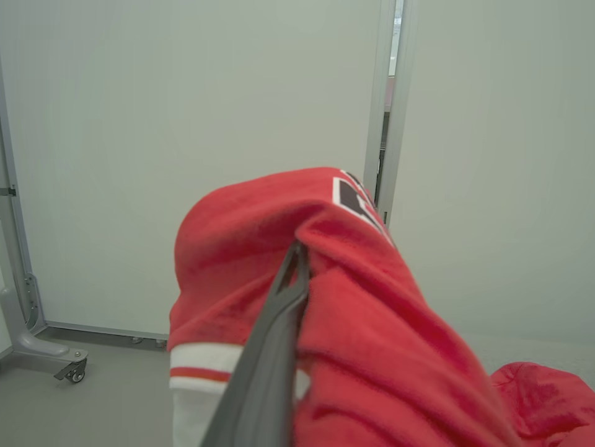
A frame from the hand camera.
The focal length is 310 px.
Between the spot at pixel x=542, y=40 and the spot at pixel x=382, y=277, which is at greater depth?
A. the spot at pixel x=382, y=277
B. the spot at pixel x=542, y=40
B
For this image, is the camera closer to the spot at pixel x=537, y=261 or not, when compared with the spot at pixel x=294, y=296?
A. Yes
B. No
B
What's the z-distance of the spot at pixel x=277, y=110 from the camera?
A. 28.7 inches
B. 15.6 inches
A
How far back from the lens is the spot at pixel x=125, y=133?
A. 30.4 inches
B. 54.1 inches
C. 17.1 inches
A
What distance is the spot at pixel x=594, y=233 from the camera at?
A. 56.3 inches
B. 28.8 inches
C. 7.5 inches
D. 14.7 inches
B
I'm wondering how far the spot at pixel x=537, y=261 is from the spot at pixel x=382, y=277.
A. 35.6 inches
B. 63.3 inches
A
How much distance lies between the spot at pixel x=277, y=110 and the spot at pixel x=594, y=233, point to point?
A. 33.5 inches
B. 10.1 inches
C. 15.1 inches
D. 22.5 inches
A
